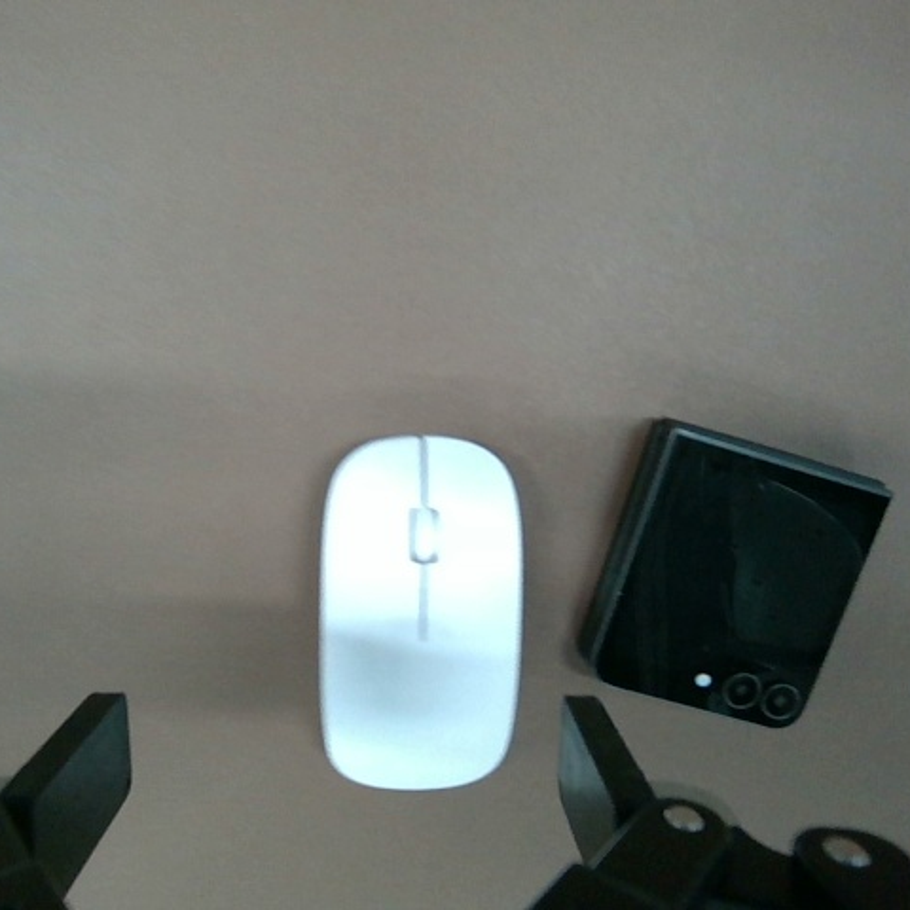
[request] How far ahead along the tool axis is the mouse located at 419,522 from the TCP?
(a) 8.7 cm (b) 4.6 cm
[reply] (b)
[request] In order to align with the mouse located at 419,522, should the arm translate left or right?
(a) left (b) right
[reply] (b)
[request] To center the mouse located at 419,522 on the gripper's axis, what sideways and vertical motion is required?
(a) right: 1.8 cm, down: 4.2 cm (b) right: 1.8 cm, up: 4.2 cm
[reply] (b)
